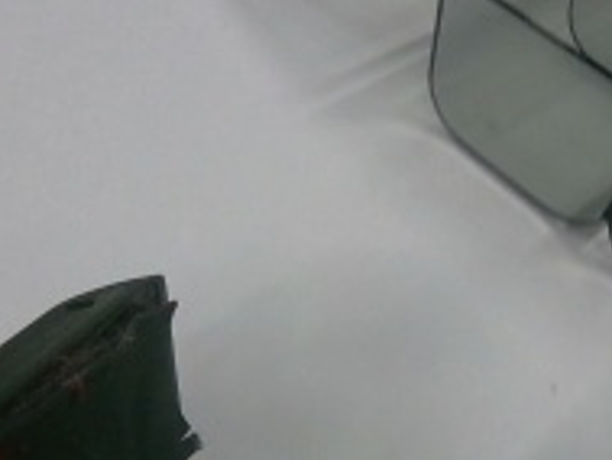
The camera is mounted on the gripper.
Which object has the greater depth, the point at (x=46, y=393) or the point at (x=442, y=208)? The point at (x=442, y=208)
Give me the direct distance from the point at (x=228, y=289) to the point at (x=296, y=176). 4 cm
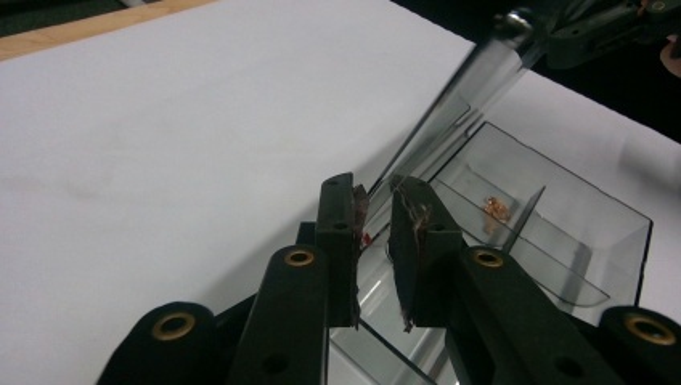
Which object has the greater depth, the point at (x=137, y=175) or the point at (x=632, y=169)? The point at (x=632, y=169)
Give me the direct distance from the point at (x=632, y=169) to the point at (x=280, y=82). 34 cm
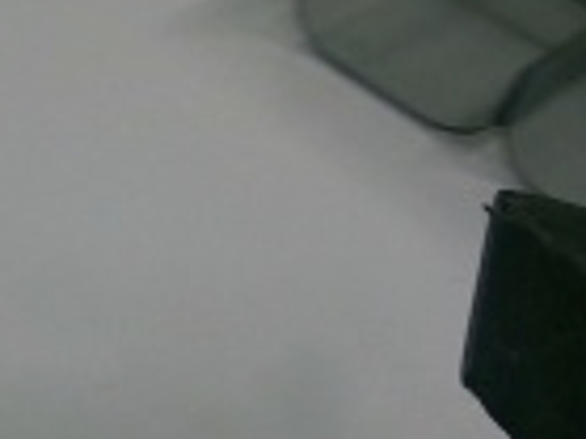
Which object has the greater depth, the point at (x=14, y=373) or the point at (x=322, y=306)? The point at (x=322, y=306)
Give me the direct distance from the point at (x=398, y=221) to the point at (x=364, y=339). 4 cm
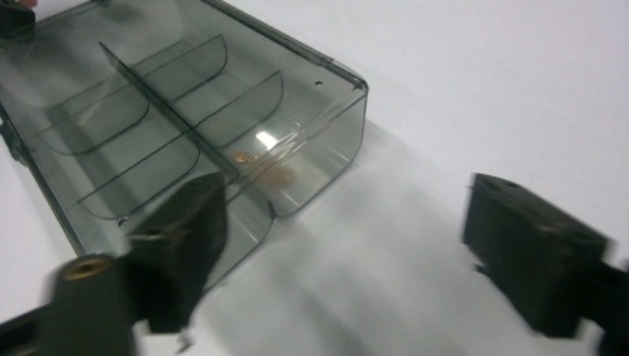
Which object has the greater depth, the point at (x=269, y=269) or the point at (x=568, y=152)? The point at (x=568, y=152)
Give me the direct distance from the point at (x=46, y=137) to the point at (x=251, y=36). 14 cm
